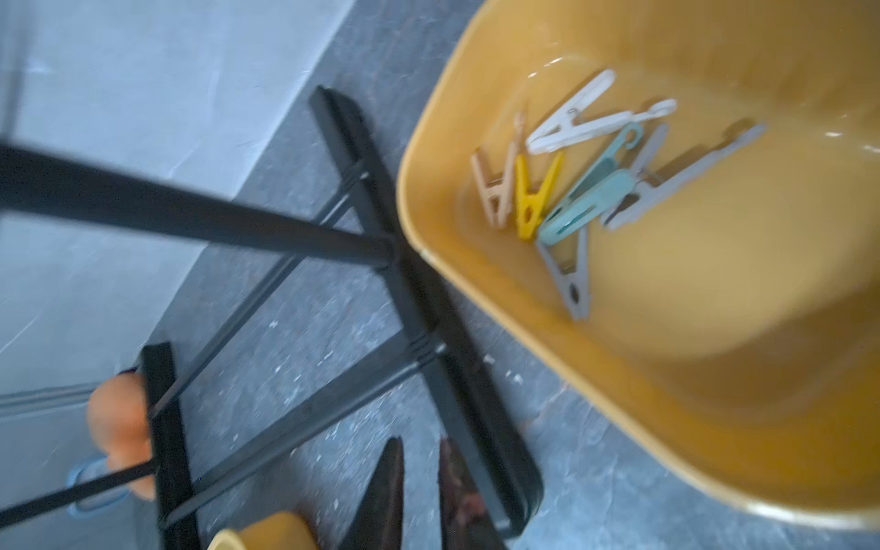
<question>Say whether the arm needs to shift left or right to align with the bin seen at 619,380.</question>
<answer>right</answer>
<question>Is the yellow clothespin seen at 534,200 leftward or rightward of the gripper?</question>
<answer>right</answer>
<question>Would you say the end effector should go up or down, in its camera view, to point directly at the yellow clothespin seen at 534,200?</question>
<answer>up</answer>
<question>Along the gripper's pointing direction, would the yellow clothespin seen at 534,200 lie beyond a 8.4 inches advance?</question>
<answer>no</answer>
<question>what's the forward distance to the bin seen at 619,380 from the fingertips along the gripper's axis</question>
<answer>2.3 inches</answer>
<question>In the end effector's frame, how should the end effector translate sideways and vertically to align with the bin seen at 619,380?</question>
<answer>right 4.0 inches, down 1.1 inches</answer>
